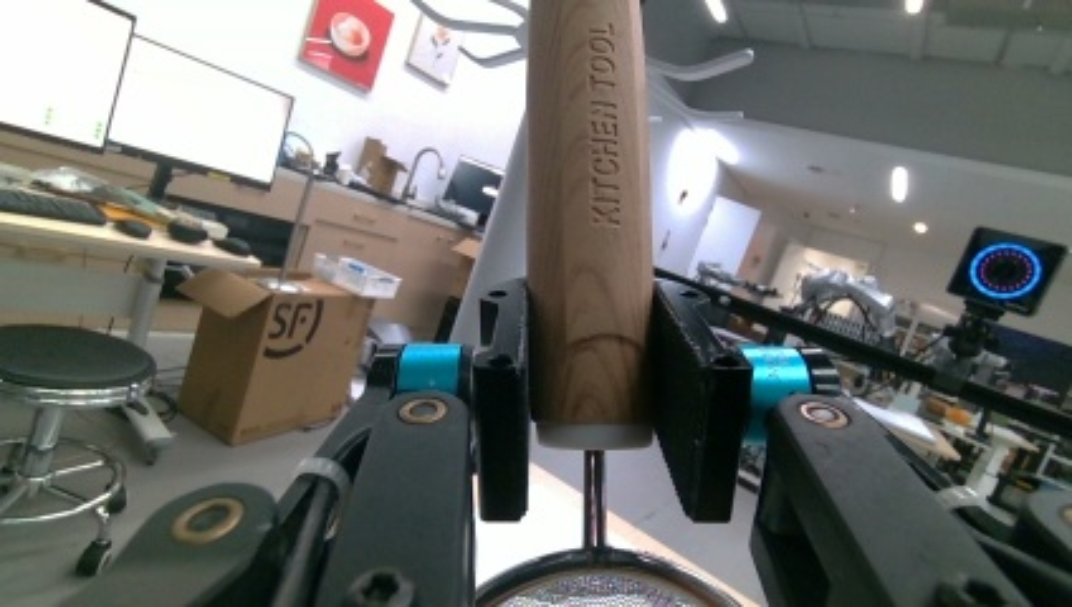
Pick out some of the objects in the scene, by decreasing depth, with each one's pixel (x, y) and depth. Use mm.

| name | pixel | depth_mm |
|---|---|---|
| computer monitor | [474, 185] | 3719 |
| cardboard box | [380, 170] | 3409 |
| cardboard box | [469, 249] | 3372 |
| red framed picture | [345, 39] | 3124 |
| cardboard box | [264, 362] | 1722 |
| computer monitor | [173, 107] | 1536 |
| black computer mouse | [137, 228] | 1323 |
| computer monitor | [61, 61] | 1296 |
| black keyboard | [11, 201] | 1194 |
| black round stool | [51, 370] | 1021 |

